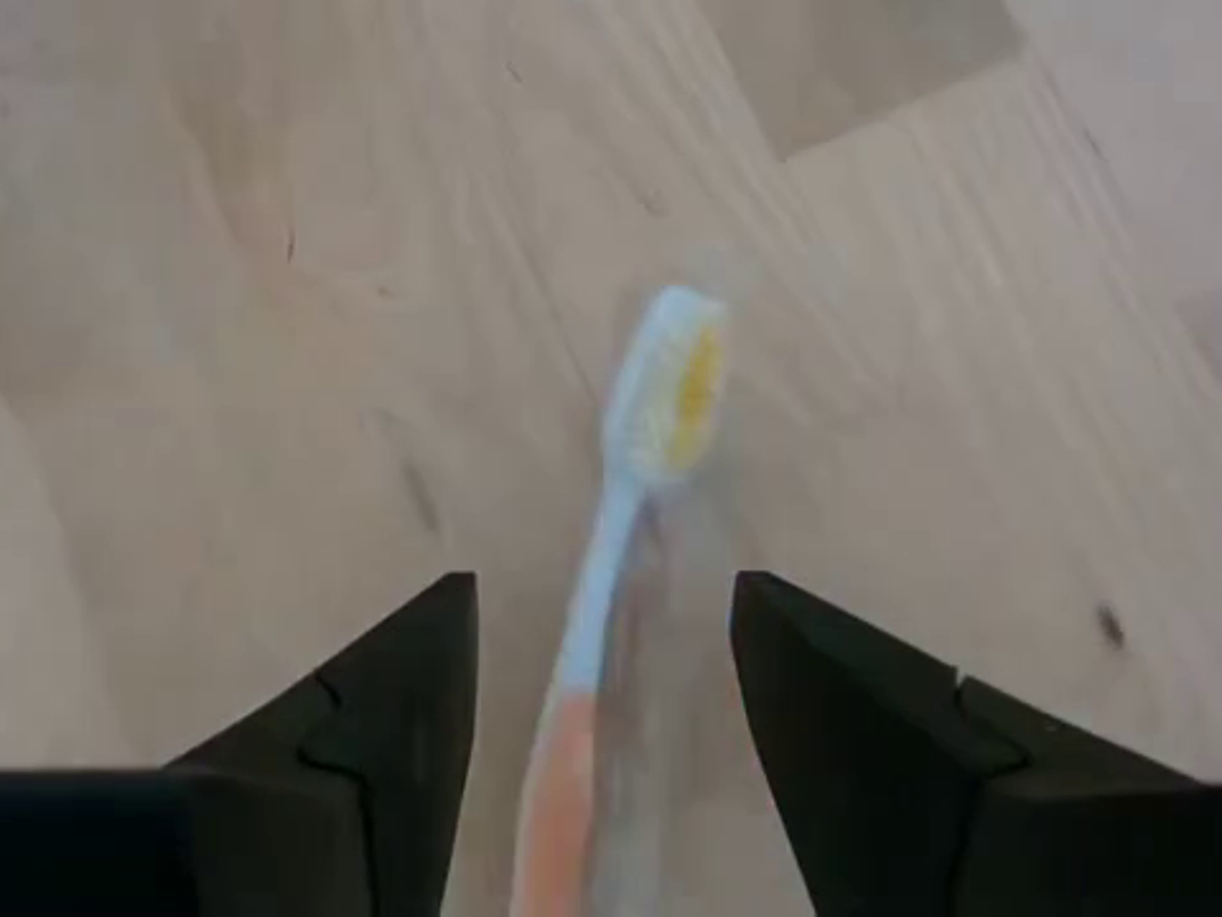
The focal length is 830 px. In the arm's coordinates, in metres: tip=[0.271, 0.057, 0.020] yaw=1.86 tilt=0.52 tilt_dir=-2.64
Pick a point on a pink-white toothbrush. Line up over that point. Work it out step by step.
Pink-white toothbrush: pixel (637, 485)
Spot straight below the gripper: (608, 600)
Error right in the picture ≈ 0.004 m
Error up in the picture ≈ 0.018 m
Picture right, in the arm's axes = (cos(yaw), sin(yaw)) = (cos(1.86), sin(1.86)) = (-0.285, 0.958)
Picture up, in the arm's axes = (-sin(yaw), cos(yaw)) = (-0.958, -0.285)
Move = error right × picture right + error up × picture up = 0.004 × (-0.285, 0.958) + 0.018 × (-0.958, -0.285) = (-0.018, -0.001) m
Goal = tip + move = (0.271, 0.057) + (-0.018, -0.001) = (0.253, 0.056) m
Distance to move = √((-0.018)² + (-0.001)²) = 0.018 m
Lined up before moving (within 0.02 m)? 0.018 < 0.02, so yes
